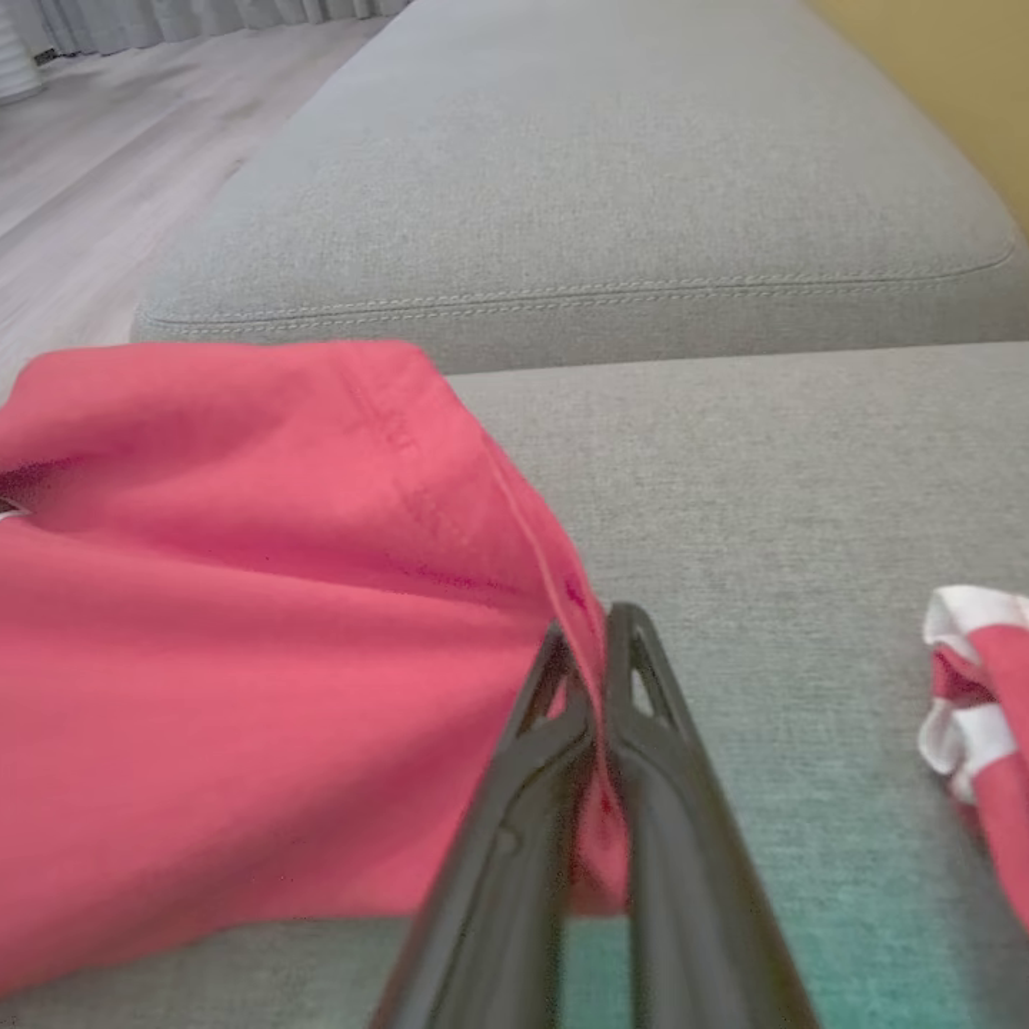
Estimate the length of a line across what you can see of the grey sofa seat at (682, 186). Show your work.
Physical size ≈ 49.0 cm
Edge pixels: (226, 186), (986, 186)
Size in the image = 986 - 226 = 760 px
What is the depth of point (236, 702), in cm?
13.0
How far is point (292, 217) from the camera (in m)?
0.418
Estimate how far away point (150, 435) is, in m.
0.171
